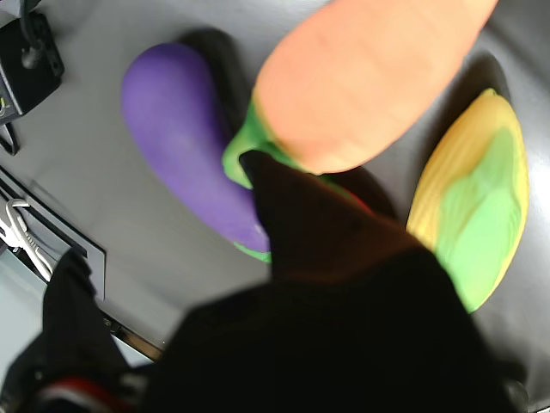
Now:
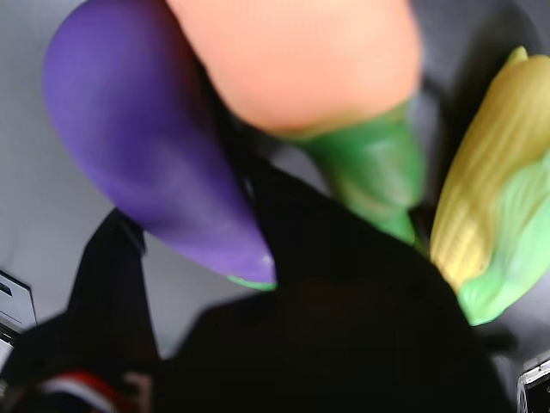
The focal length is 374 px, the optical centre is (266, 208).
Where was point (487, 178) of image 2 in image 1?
[435, 186]
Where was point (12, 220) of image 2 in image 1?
[103, 188]
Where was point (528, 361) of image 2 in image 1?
[542, 403]
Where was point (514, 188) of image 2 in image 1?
[452, 194]
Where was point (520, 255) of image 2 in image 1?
[463, 253]
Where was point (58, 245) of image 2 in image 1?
[138, 214]
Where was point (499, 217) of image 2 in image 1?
[443, 218]
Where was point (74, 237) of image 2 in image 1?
[152, 208]
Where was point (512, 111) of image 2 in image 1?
[456, 134]
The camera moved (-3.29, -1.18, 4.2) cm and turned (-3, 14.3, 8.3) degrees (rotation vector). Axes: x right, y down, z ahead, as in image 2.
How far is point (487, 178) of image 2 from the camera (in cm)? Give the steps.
Match in image 1: (435, 186)
Lens distortion: too large to triangulate
Estimated depth ≈ 8.2 cm
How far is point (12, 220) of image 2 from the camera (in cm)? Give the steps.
Match in image 1: (103, 188)
Lens distortion: too large to triangulate
Estimated depth ≈ 16.3 cm
